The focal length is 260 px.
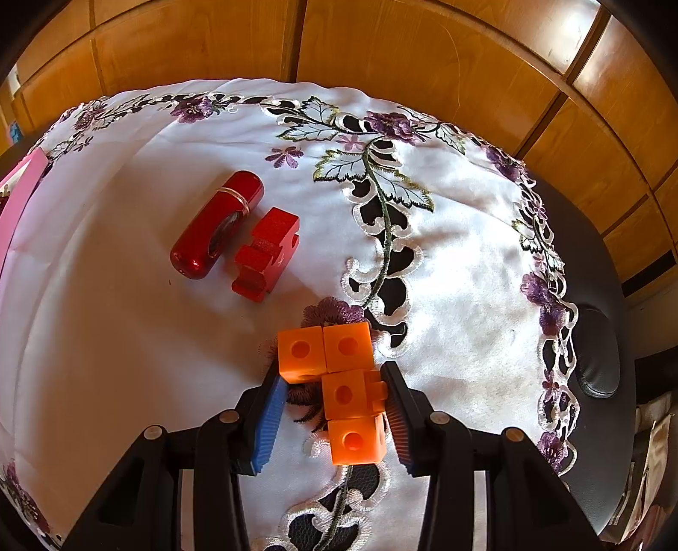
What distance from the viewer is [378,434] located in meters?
0.095

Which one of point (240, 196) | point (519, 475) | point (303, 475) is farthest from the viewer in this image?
point (240, 196)

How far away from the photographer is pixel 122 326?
10.9 cm

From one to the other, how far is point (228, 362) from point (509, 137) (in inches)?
18.70

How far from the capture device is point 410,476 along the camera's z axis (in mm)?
102

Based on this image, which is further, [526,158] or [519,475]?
[526,158]

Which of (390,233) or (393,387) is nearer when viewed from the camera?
(393,387)

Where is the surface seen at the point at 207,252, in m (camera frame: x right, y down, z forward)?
(-0.067, -0.013, 0.123)

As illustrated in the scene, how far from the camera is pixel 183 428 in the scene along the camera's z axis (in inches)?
3.69

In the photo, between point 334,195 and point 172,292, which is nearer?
point 172,292

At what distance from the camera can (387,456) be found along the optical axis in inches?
4.16

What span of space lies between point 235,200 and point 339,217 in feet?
0.222

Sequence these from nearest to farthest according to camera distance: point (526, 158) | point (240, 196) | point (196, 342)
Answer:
1. point (196, 342)
2. point (240, 196)
3. point (526, 158)

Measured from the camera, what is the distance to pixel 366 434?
0.094m

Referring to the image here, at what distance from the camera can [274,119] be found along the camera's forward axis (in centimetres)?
21.2

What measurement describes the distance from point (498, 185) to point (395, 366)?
9.32 inches

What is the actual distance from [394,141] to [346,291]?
0.166m

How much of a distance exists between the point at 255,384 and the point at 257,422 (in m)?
0.043

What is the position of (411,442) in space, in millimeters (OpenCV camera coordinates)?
(23, 51, 67)

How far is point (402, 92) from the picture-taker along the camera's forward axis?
306mm

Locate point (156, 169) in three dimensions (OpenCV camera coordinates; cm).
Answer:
(-14.6, -9.0, 16.2)

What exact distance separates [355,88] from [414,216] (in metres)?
0.263

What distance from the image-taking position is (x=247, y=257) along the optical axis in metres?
0.114
